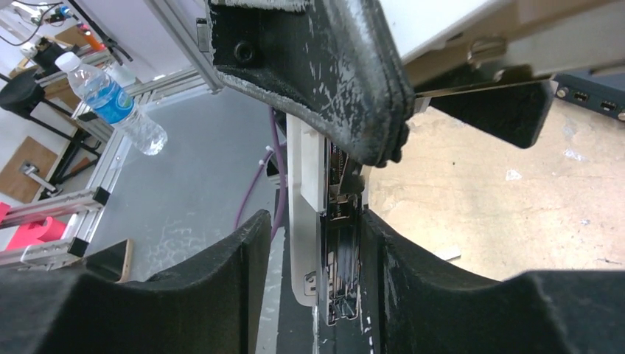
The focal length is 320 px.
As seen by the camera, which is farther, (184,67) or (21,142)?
(21,142)

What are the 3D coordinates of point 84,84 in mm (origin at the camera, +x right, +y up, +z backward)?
(-385, 161, -520)

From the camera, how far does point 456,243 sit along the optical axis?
36.4 cm

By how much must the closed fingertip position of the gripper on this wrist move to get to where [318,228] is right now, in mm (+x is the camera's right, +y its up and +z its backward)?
(1, -3, 23)

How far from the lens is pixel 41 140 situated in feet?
7.783

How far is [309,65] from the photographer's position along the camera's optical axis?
67mm

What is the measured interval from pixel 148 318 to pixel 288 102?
0.052 metres

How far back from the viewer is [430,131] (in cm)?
46.2

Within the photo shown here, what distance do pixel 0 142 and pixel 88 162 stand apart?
19.55 inches

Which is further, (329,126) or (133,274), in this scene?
(133,274)

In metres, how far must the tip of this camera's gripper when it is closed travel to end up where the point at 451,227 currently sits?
0.279

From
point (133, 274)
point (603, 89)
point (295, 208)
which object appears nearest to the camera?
point (295, 208)

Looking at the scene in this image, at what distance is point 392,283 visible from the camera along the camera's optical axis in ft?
0.258

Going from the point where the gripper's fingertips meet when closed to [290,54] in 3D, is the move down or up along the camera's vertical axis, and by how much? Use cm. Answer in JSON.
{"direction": "up", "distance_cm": 4.6}

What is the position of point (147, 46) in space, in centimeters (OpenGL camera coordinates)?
(-45.7, 36.3, -84.9)

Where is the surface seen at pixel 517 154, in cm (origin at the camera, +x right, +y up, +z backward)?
(24.9, 3.5, -39.6)

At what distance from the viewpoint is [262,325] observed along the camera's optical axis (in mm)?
383

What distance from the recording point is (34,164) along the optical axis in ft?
7.550

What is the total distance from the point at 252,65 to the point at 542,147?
1.353 feet

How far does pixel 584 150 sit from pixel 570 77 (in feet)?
0.295

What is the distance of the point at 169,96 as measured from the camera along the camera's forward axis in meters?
0.785

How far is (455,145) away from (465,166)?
3.7cm

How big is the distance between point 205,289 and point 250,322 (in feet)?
0.138

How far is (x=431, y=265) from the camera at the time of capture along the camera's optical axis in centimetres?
8.2

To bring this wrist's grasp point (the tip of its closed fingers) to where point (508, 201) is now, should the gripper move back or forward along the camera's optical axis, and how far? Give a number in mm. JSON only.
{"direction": "forward", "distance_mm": 219}

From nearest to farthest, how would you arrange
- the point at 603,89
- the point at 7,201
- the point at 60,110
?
the point at 603,89 < the point at 7,201 < the point at 60,110

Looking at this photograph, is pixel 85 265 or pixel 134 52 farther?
pixel 134 52
